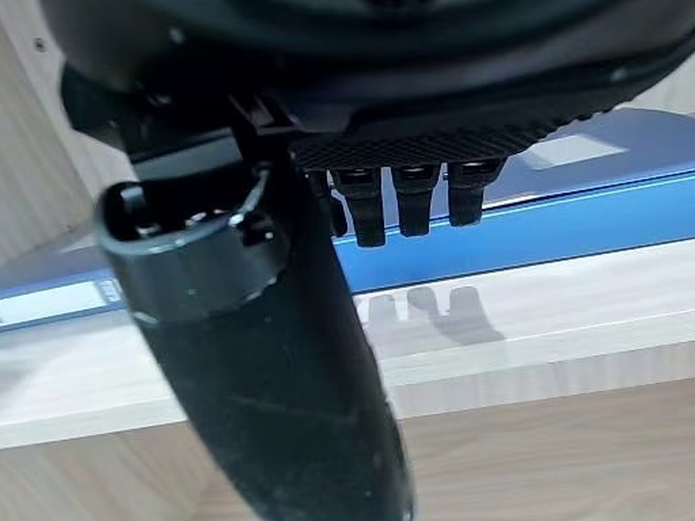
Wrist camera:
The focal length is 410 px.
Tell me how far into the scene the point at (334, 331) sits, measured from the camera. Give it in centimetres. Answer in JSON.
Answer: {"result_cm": 6.7}
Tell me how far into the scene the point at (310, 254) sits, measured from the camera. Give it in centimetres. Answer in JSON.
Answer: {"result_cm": 6.4}
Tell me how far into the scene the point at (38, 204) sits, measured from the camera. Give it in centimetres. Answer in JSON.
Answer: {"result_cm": 44.4}
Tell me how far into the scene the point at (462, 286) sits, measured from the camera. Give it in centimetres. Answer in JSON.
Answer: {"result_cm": 20.8}
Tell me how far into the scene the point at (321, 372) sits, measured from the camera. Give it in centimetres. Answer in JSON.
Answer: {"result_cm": 6.7}
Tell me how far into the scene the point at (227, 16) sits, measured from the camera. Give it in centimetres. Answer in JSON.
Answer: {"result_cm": 4.5}
